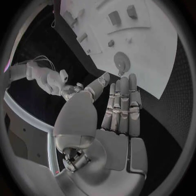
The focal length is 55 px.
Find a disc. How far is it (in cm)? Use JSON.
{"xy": [122, 61], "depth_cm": 14.2}
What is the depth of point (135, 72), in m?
0.14
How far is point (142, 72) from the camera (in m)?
0.12
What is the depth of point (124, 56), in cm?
12.9
